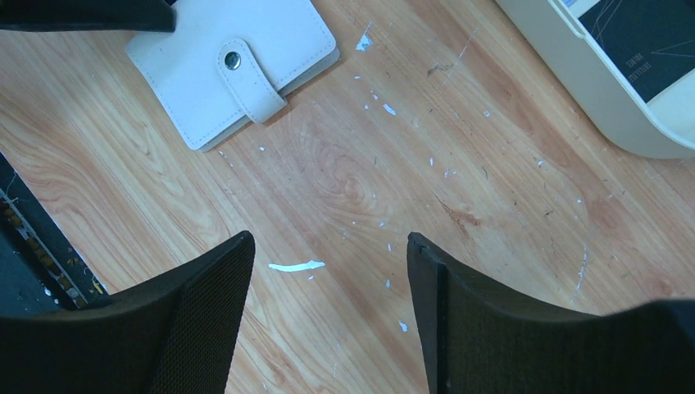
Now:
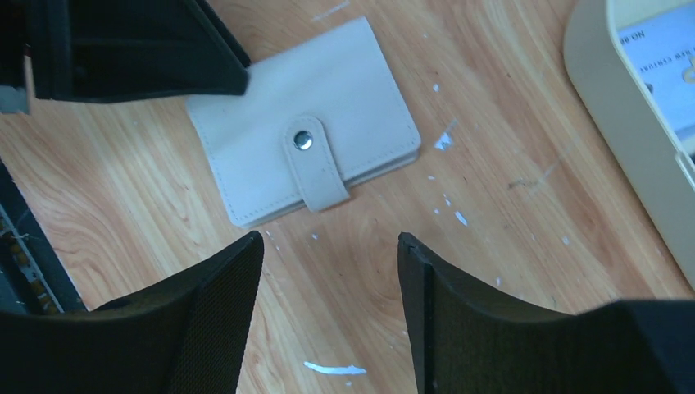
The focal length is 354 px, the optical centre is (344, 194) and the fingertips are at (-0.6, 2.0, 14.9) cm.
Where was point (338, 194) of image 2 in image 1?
[276, 104]
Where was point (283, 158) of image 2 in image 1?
[220, 80]
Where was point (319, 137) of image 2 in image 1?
[246, 54]
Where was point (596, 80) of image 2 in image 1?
out of view
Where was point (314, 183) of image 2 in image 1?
[252, 97]
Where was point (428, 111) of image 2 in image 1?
[345, 18]
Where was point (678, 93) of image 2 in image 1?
out of view
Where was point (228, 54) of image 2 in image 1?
out of view
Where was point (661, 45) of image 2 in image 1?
out of view
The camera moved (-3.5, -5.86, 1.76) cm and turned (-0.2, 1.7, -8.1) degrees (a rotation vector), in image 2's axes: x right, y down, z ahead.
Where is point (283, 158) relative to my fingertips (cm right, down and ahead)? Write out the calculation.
Same point in image 1: (220, 80)
Lens distortion: small
With the camera's turn undone = (220, 80) rotated by (0.2, -1.7, 8.1) degrees = (226, 60)
Parallax in y = 60 - 158 = -98 px
Pixels from centre = 60 - 194 = -134 px
Depth = (focal length × move down - pixels from centre × move ahead) / parallax = (354 × (-5.86) - (-134) × 1.76) / (-98) = (-2074.44 - (-235.84)) / (-98) = -1838.6 / (-98) = 18.8 cm
Right of the camera = (x - centre x) × depth / focal length = (283 - 344) × 18.8 / 354 = -3.2 cm
Down from the camera = (y - centre y) × depth / focal length = (158 - 194) × 18.8 / 354 = -1.9 cm
From the fingertips = (right, down, depth) - fingertips = (-3.2, -1.9, 18.8) - (-0.6, 2.0, 14.9) = (-2.6, -3.9, 3.9) cm
Between the fingers? no
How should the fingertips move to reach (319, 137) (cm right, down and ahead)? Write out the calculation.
Same point in image 1: (246, 54)
Lens distortion: small
With the camera's turn undone = (246, 54) rotated by (0.2, -1.7, 8.1) degrees = (256, 38)
Parallax in y = 38 - 137 = -99 px
Pixels from centre = 38 - 194 = -156 px
Depth = (focal length × move down - pixels from centre × move ahead) / parallax = (354 × (-5.86) - (-156) × 1.76) / (-99) = (-2074.44 - (-274.56)) / (-99) = -1799.88 / (-99) = 18.2 cm
Right of the camera = (x - centre x) × depth / focal length = (319 - 344) × 18.2 / 354 = -1.3 cm
Down from the camera = (y - centre y) × depth / focal length = (137 - 194) × 18.2 / 354 = -2.9 cm
From the fingertips = (right, down, depth) - fingertips = (-1.3, -2.9, 18.2) - (-0.6, 2.0, 14.9) = (-0.7, -4.9, 3.3) cm
Between the fingers? no
